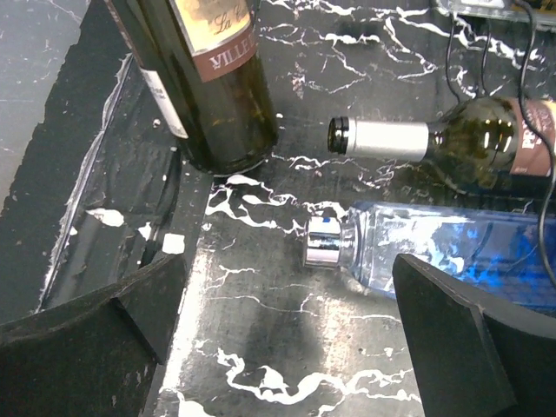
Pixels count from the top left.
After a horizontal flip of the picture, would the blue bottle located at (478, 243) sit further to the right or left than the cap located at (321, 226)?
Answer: left
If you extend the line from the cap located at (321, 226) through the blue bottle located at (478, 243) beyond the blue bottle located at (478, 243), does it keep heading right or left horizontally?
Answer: right
